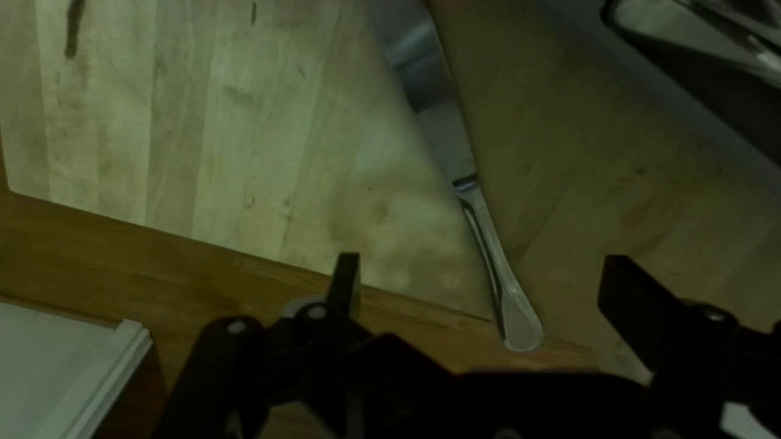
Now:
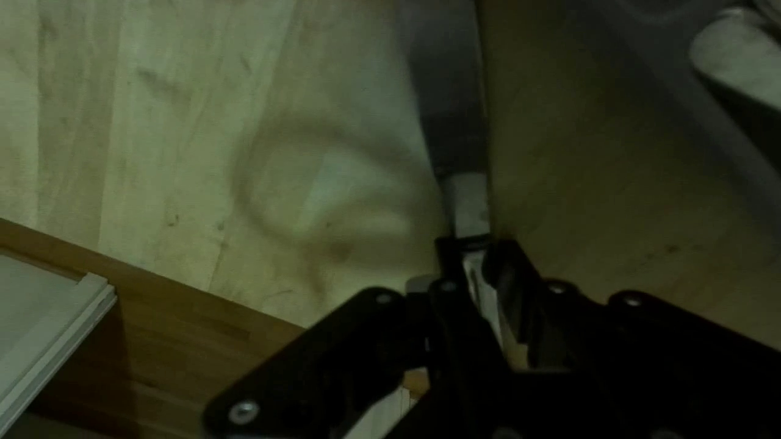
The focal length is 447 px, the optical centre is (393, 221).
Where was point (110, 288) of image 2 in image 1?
[145, 331]
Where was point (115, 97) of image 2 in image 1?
[206, 110]
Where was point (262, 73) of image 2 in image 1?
[313, 77]
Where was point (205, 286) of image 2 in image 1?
[275, 256]
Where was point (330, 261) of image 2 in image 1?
[374, 220]
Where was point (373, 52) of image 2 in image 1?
[392, 50]
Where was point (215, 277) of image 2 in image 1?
[283, 247]
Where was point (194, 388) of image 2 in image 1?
hidden
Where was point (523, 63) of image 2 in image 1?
[501, 43]
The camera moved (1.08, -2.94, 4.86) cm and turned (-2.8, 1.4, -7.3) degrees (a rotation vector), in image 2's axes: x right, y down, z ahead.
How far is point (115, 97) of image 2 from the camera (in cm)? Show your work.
In image 1: (206, 110)
Lens distortion: small
With the camera's turn undone = (206, 110) rotated by (2.8, -1.4, 7.3) degrees = (208, 61)
Parallax in x = 208 − 115 = 93 px
Pixels from centre = 208 − 393 = -185 px
Depth = (focal length × move right − pixels from centre × move ahead) / parallax = (447 × 1.08 − (-185) × 4.86) / 93 = (482.76 − (-899.1)) / 93 = 1381.86 / 93 = 14.9 cm
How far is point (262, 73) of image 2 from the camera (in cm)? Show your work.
In image 1: (313, 77)
Lens distortion: small
With the camera's turn undone = (313, 77) rotated by (2.8, -1.4, 7.3) degrees = (321, 42)
Parallax in x = 321 − 262 = 59 px
Pixels from centre = 321 − 393 = -72 px
Depth = (focal length × move right − pixels from centre × move ahead) / parallax = (447 × 1.08 − (-72) × 4.86) / 59 = (482.76 − (-349.92)) / 59 = 832.68 / 59 = 14.1 cm
